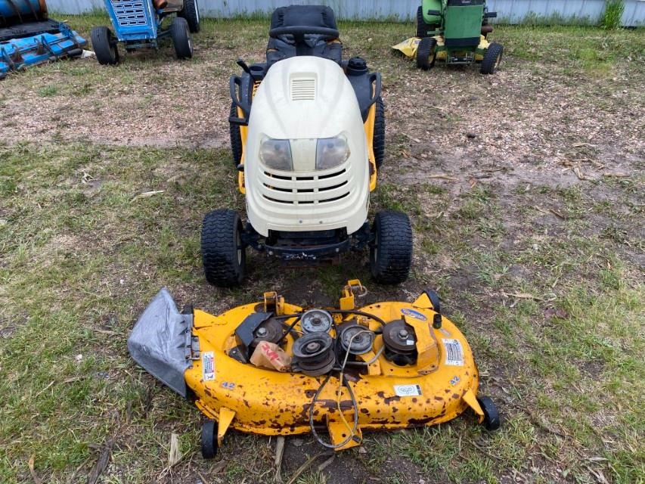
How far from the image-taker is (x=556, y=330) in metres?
2.86

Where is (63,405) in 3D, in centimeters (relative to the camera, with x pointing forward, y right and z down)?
(243, -130, 82)

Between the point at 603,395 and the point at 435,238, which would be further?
the point at 435,238

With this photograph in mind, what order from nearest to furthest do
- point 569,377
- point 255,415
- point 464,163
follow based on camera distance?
point 255,415, point 569,377, point 464,163

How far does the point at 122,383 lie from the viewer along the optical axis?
101 inches

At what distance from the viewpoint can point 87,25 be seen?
873cm

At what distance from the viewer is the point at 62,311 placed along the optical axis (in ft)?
9.75

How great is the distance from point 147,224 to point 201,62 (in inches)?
164

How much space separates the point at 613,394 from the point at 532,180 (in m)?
2.34

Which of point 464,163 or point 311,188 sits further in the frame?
point 464,163

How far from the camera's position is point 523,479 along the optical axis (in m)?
2.14

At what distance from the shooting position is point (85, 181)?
429 cm

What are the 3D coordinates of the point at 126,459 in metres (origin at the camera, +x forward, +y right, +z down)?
(2.22, -0.90, 1.00)

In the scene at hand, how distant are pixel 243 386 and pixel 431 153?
10.9 ft

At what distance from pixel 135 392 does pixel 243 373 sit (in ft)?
2.22

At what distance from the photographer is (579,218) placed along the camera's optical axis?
384 centimetres

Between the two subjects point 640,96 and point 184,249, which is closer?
point 184,249

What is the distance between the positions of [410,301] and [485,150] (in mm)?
2472

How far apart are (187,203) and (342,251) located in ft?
6.08

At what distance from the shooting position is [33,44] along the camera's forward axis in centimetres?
679

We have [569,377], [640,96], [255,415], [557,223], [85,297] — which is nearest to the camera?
[255,415]

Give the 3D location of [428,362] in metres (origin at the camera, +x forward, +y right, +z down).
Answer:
(2.26, 0.49, 0.56)

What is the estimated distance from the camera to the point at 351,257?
3381 mm
